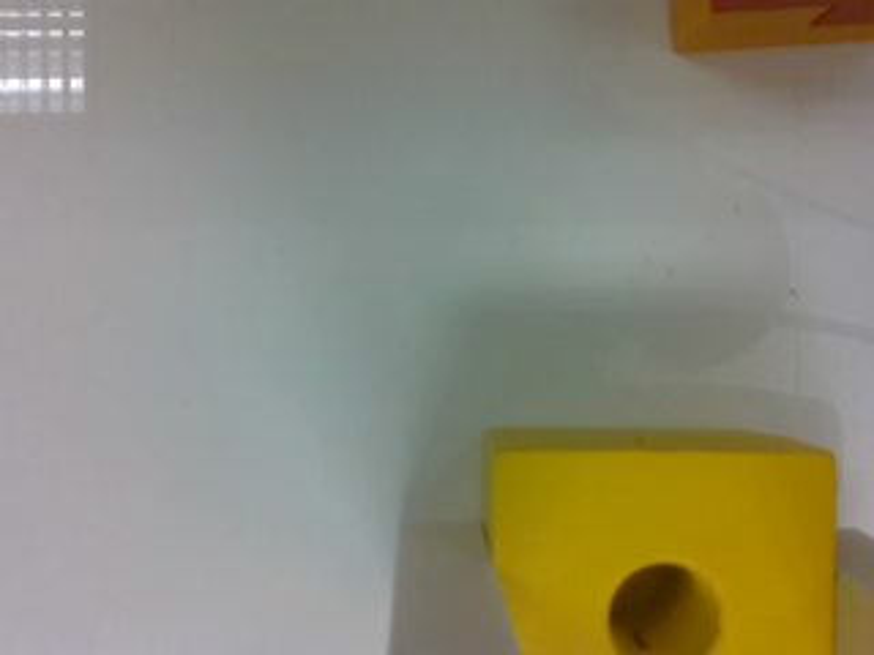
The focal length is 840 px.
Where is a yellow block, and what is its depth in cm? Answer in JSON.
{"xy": [637, 541], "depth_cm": 12.4}
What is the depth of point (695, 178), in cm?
15.2
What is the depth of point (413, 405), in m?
0.152
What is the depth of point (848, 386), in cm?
15.3
